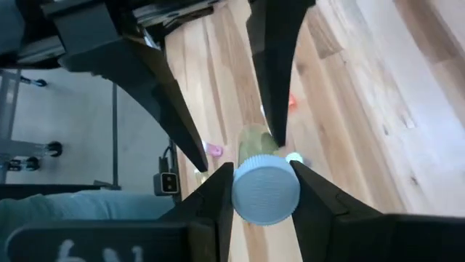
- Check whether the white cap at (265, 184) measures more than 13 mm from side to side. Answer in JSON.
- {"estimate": true}
